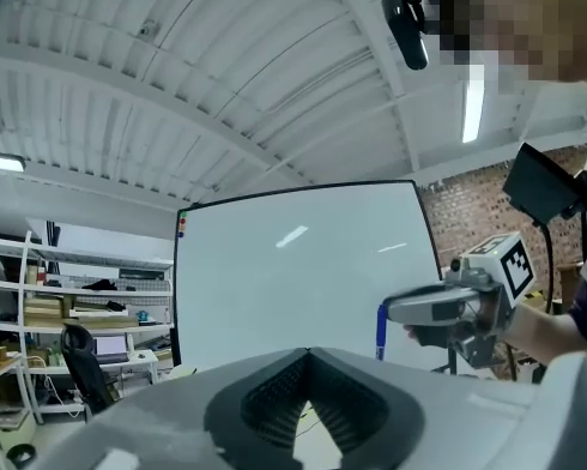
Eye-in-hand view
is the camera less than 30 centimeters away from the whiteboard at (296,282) no
